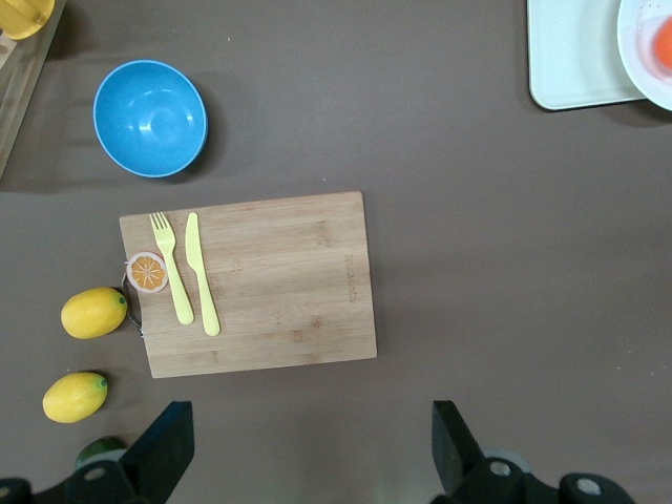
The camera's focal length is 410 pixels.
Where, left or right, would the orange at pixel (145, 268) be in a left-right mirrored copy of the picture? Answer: Right
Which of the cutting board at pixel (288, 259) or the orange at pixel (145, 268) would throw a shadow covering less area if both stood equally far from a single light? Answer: The orange
